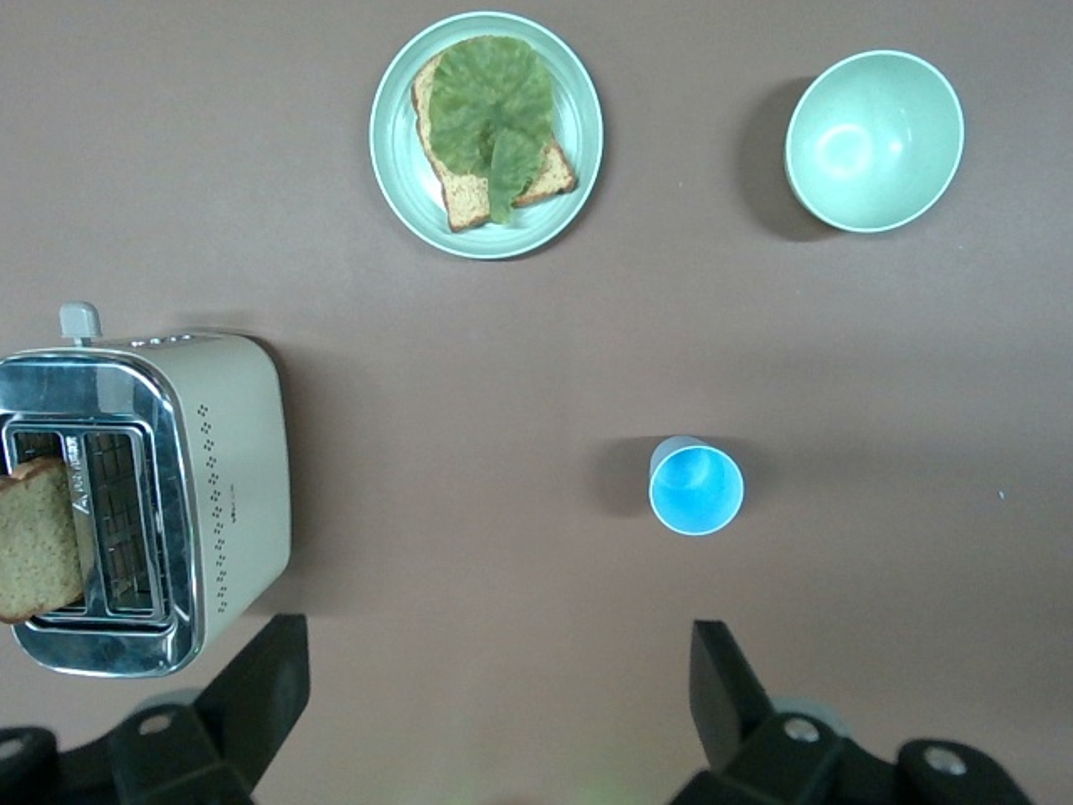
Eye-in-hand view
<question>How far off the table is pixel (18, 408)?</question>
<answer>It's 177 mm up.</answer>
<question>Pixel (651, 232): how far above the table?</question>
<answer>It's 0 mm up.</answer>
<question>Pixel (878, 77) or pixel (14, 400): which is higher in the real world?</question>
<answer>It's pixel (14, 400).</answer>
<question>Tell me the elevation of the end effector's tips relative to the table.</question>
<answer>I'd estimate 453 mm.</answer>
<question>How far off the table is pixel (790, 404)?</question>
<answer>It's 0 mm up.</answer>
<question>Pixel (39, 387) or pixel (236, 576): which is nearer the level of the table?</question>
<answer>Pixel (236, 576) is lower.</answer>
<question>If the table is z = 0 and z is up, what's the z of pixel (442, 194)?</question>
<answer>Its height is 15 mm.</answer>
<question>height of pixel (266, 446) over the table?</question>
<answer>It's 59 mm up.</answer>
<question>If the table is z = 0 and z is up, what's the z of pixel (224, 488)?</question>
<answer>It's 132 mm up.</answer>
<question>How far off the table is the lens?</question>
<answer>It's 602 mm up.</answer>
